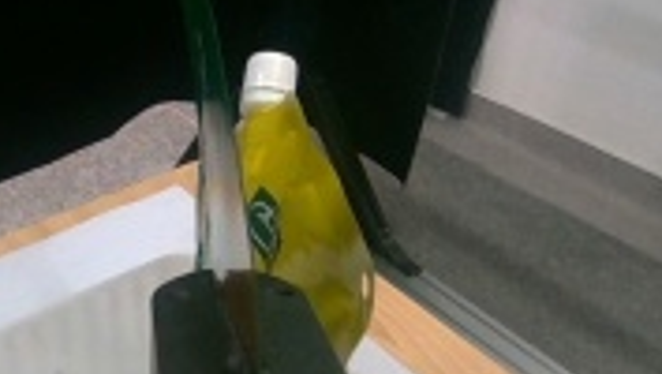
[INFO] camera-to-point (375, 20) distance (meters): 1.43
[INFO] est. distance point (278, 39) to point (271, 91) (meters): 1.24
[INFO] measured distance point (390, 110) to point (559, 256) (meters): 0.45
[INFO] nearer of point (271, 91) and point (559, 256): point (271, 91)
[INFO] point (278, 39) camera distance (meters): 1.52
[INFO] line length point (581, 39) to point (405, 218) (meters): 0.49
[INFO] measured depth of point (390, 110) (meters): 1.49
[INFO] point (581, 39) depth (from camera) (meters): 1.78
